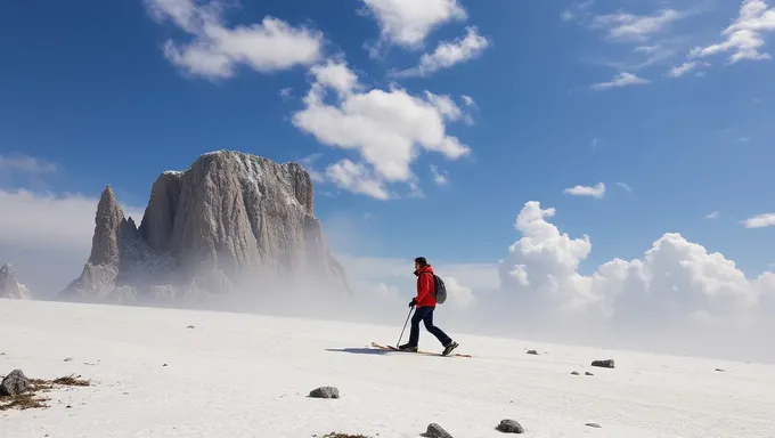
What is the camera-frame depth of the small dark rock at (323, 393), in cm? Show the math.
Edges: (308, 394), (339, 395)
Physical span across the line of sight ≈ 41.0 cm
Span in pixels = √((339 − 308)² + (395 − 394)²) = 31 px
Focal length ≈ 510 px
Distance = focal length × physical span / span in pixels = 510 × 41.0 / 31 = 674.5 cm
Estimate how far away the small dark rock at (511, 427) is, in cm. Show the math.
Edges: (495, 428), (524, 430)
Physical span across the line of sight ≈ 30.6 cm
Span in pixels = √((524 − 495)² + (430 − 428)²) = 29 px
Distance = focal length × physical span / span in pixels = 510 × 30.6 / 29 = 538.1 cm
